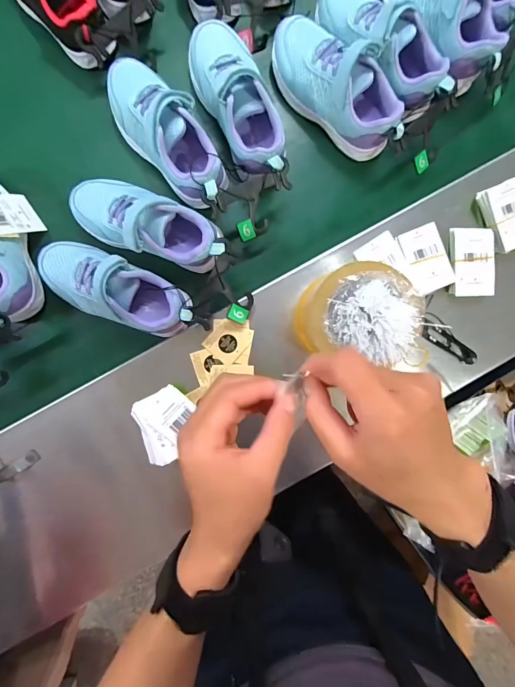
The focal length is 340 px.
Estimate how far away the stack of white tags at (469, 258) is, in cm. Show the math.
Edges: (471, 228), (471, 297)
Actual size across the view ~ 8.8 cm
Apparent size = 297 - 228 = 69 px
Depth = focal length * actual size / apparent size = 340 * 8.8 / 69 = 43.4 cm
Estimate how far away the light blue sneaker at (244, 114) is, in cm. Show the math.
Edges: (200, 24), (278, 188)
Actual size across the view ~ 21.3 cm
Apparent size = sqrt((278 - 200)**2 + (188 - 24)**2) = 182 px
Depth = focal length * actual size / apparent size = 340 * 21.3 / 182 = 39.8 cm
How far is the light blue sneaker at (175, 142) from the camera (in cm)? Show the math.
Edges: (109, 67), (226, 188)
Actual size across the view ~ 19.1 cm
Apparent size = sqrt((226 - 109)**2 + (188 - 67)**2) = 168 px
Depth = focal length * actual size / apparent size = 340 * 19.1 / 168 = 38.7 cm
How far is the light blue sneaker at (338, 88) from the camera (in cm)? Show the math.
Edges: (277, 26), (394, 128)
Actual size across the view ~ 18.0 cm
Apparent size = sqrt((394 - 277)**2 + (128 - 26)**2) = 155 px
Depth = focal length * actual size / apparent size = 340 * 18.0 / 155 = 39.5 cm
